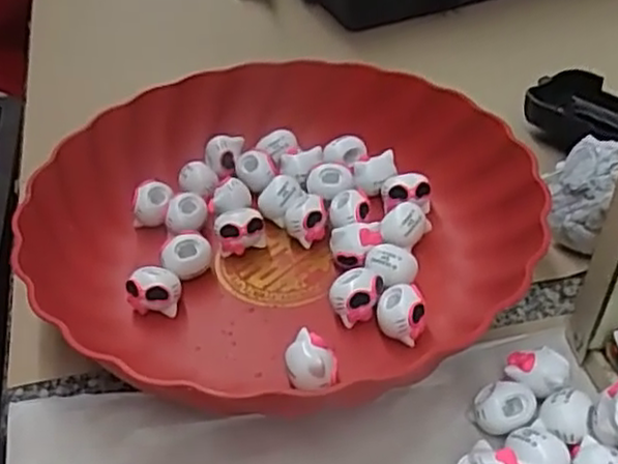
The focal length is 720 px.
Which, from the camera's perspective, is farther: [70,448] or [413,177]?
[413,177]

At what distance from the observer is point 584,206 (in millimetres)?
364

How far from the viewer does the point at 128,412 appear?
305 mm

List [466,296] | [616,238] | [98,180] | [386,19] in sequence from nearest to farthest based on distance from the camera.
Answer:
[616,238] < [466,296] < [98,180] < [386,19]

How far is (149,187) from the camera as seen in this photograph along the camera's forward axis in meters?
0.393

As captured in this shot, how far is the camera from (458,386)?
321mm

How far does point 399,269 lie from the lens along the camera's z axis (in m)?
0.346

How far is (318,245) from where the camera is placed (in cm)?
38.6

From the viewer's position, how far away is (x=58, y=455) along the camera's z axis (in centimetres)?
29.1

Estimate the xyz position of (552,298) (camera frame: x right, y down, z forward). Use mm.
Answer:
(119, 34, 359)

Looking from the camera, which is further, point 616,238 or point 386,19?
point 386,19

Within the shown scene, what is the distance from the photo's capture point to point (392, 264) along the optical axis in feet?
1.136

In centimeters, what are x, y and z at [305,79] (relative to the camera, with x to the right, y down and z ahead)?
(-0.3, -9.0, 44.7)

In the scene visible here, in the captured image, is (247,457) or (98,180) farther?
(98,180)

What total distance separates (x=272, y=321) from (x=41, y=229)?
0.398 ft

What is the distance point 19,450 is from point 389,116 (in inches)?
10.51

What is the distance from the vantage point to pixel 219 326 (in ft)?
1.124

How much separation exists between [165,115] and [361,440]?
0.224m

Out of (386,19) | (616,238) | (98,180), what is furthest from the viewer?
(386,19)

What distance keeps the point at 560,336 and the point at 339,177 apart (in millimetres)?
142

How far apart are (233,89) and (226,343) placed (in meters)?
0.164

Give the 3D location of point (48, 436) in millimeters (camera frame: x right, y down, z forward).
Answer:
(-113, 88, 298)

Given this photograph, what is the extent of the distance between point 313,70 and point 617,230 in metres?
0.221
